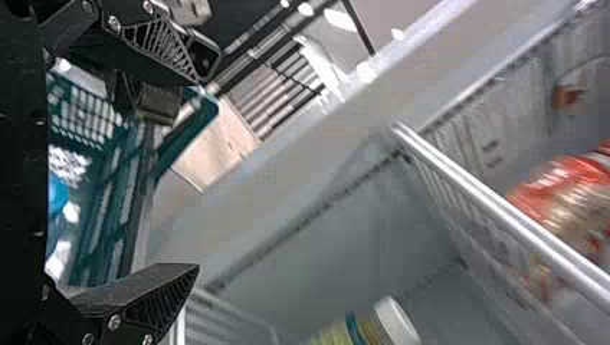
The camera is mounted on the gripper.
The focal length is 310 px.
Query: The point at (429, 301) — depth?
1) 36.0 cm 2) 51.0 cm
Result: 2)
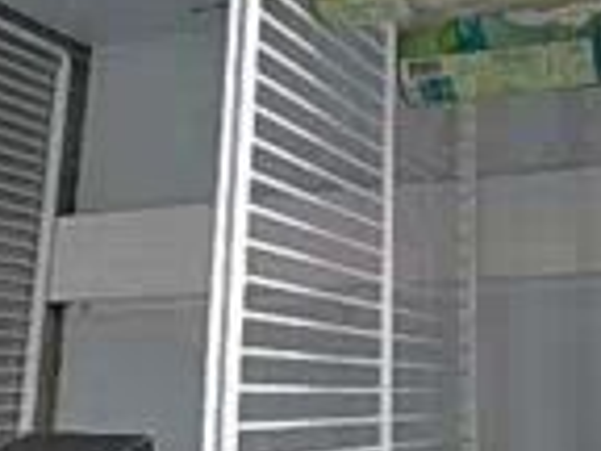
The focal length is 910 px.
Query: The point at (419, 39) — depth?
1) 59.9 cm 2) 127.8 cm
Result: 1)
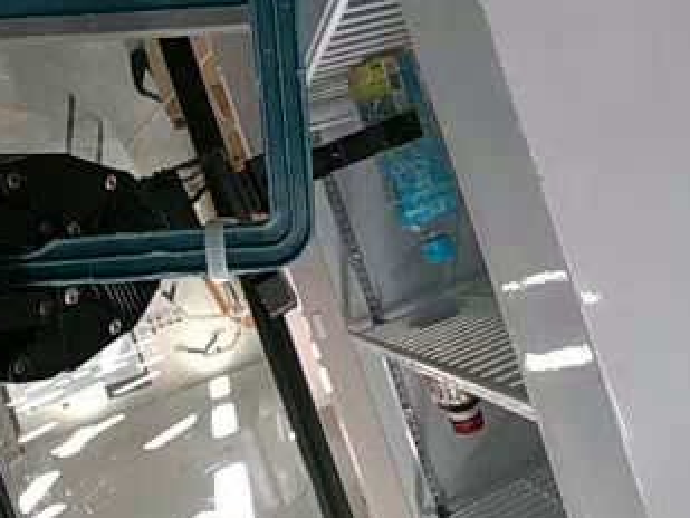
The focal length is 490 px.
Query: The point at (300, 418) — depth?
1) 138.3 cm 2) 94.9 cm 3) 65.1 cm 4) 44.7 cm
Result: 3)
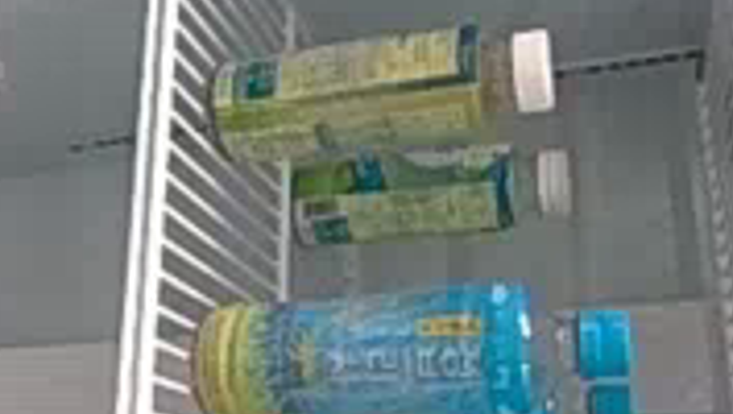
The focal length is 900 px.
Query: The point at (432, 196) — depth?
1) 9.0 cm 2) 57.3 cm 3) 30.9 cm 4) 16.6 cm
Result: 2)
